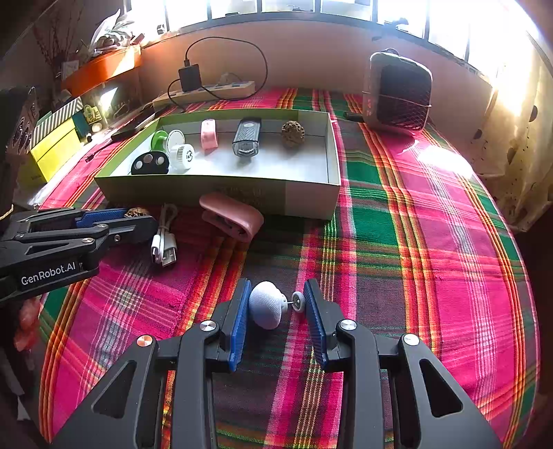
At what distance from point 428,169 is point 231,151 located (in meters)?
0.255

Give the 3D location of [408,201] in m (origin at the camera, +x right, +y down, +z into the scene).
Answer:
(0.130, -0.029, 0.176)

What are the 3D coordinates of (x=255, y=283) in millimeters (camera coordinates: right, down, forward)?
(-13, 33, 132)

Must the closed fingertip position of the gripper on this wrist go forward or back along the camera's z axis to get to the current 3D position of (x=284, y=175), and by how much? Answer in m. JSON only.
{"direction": "forward", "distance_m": 0.070}

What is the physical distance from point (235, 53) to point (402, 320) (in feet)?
2.036

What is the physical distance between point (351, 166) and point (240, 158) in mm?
121

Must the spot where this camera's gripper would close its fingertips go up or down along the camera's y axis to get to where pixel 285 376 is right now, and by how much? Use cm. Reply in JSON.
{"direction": "down", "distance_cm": 4.2}

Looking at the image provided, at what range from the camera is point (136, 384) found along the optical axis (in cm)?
4.3

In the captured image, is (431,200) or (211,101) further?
(211,101)

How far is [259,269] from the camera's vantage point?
0.454 feet

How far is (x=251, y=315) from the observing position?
10.7cm

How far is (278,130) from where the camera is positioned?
0.252 meters

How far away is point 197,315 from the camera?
11.8 centimetres

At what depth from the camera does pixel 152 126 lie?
23.8 cm

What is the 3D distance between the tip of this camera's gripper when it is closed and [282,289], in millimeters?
4

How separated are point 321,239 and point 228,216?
0.222 ft

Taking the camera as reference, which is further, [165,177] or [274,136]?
[274,136]

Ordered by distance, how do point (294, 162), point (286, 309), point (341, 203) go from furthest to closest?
point (294, 162) → point (341, 203) → point (286, 309)

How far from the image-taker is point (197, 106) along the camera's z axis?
14.82 inches

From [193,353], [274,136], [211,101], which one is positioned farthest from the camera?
[211,101]

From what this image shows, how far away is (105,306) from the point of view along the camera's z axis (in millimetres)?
115

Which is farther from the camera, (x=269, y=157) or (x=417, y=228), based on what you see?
(x=269, y=157)

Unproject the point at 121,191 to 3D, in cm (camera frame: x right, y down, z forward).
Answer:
(-15.3, -4.0, 16.9)

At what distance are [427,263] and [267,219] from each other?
0.438 ft

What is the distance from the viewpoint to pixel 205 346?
2.70 inches

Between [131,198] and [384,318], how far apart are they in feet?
0.782

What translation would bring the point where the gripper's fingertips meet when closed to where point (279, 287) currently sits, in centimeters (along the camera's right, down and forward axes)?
(0.1, -0.2, 0.1)
